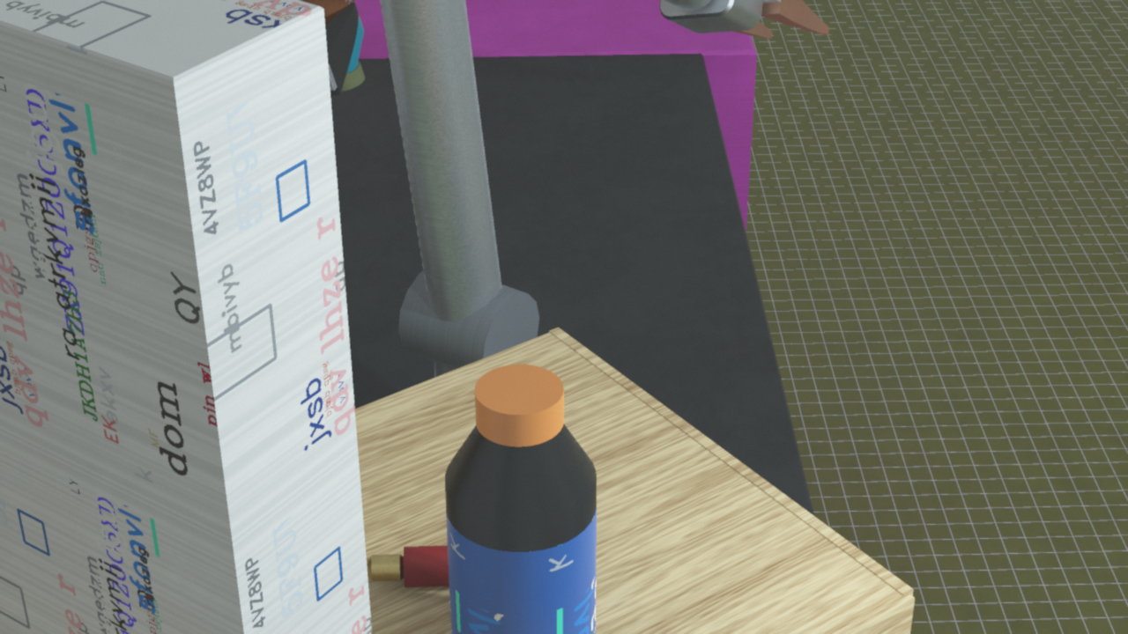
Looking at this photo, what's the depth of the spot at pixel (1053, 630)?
Roughly 2.28 metres
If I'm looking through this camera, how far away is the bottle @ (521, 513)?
Roughly 0.60 metres
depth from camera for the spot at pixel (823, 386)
Roughly 2.74 metres
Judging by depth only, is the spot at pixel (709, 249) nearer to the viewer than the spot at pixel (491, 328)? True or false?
False
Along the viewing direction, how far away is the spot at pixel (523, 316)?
Roughly 1.20 metres
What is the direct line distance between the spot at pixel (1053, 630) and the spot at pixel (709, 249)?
Roughly 1.01 metres
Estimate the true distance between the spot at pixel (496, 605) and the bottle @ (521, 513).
Roughly 0.04 metres
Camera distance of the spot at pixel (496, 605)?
Roughly 0.63 metres
